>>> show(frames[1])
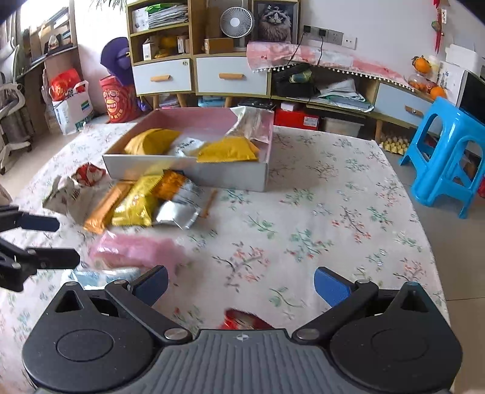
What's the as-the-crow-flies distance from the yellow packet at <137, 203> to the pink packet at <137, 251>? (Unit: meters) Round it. 0.08 m.
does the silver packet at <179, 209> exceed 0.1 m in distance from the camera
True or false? True.
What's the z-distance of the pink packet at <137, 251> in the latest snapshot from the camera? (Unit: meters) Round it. 0.19 m.
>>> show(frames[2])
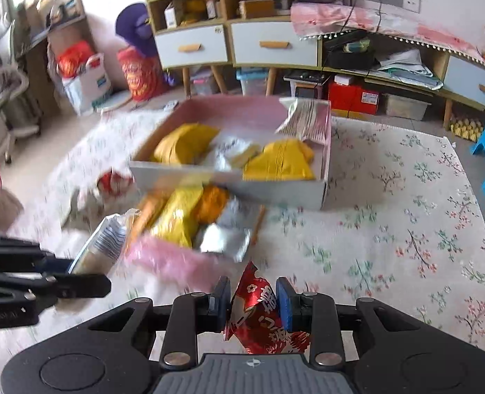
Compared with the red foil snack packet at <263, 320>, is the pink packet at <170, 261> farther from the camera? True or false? True.
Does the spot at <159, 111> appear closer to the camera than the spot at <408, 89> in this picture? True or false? True.
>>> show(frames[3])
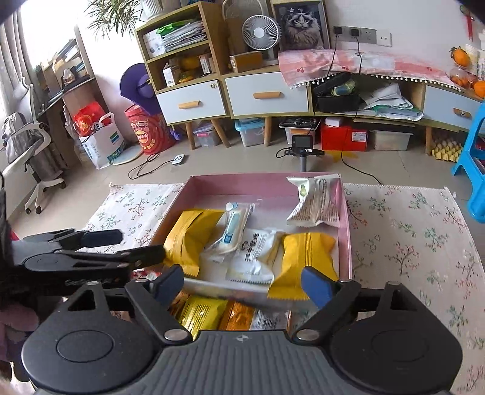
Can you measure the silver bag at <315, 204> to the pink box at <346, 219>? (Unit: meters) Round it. 0.05 m.
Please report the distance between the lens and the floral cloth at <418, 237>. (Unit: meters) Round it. 0.25 m.
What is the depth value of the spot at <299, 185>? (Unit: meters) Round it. 0.31 m.
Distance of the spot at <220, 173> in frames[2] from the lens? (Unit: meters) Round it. 0.29 m.
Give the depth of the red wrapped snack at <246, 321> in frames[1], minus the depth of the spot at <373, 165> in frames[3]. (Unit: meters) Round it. -0.72 m.
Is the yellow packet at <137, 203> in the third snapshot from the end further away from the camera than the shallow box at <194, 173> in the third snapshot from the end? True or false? False.
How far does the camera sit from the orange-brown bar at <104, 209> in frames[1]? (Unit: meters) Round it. 0.26 m.
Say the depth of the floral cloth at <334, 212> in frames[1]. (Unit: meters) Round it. 0.27 m.
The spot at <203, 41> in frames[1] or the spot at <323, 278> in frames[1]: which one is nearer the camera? The spot at <323, 278> in frames[1].
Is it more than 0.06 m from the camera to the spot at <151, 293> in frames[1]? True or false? True.
